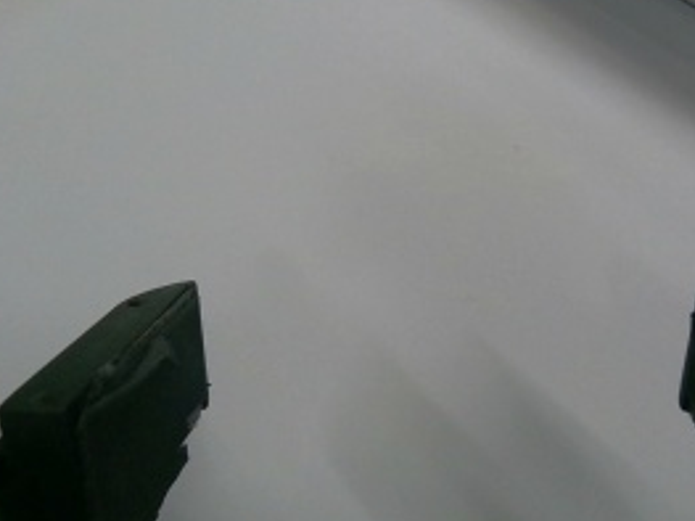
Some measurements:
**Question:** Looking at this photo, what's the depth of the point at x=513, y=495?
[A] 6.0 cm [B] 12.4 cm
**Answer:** [B] 12.4 cm

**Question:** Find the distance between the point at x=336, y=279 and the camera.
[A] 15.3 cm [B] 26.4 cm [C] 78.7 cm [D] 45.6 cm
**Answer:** [A] 15.3 cm

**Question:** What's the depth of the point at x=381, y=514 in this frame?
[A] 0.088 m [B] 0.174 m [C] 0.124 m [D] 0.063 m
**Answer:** [C] 0.124 m

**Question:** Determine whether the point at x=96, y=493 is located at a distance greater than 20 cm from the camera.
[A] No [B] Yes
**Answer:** [A] No

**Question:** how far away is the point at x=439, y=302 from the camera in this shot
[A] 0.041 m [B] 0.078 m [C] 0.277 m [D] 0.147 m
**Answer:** [D] 0.147 m

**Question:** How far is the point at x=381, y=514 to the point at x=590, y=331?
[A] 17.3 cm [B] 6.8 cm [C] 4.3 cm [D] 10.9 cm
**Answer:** [B] 6.8 cm

